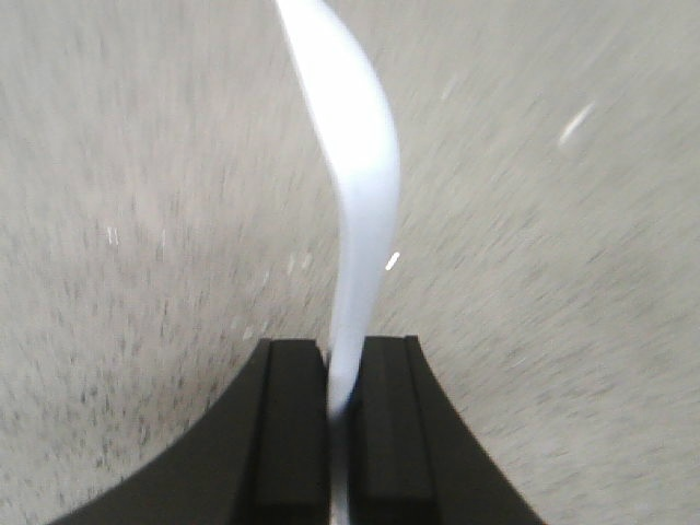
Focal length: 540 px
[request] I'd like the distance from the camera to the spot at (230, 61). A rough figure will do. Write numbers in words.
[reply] Three hundred six millimetres.
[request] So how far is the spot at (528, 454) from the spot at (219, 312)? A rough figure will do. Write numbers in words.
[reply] One hundred sixty-two millimetres.
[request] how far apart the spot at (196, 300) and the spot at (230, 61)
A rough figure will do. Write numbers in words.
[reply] One hundred thirty-six millimetres.
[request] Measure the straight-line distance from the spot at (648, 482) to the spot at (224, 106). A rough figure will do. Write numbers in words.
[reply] Two hundred eighty-four millimetres.
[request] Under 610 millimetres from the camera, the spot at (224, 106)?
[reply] Yes.
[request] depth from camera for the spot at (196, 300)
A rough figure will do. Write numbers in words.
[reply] Two hundred sixty-five millimetres.
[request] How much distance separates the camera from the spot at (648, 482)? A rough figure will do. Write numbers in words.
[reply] Two hundred fifty-eight millimetres.
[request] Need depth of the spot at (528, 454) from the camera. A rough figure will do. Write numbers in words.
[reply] Two hundred fifty-seven millimetres.
